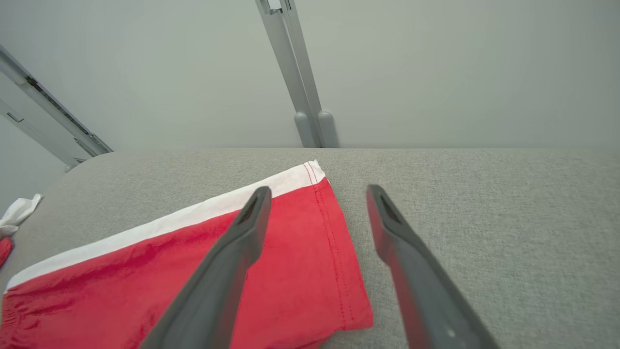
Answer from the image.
- Compute the depth of point x=274, y=80 in camera coordinates.
- 0.579 m
- what is distance of point x=449, y=215 to the camera
- 0.207 m
- I'm trying to figure out how much farther back point x=226, y=146 is than point x=95, y=175. Any idea?
- 0.393 m
- What is the distance between the camera and point x=397, y=228?
- 0.083 m
- Estimate the depth separation of point x=324, y=26 relative to point x=529, y=168.
- 0.232 m
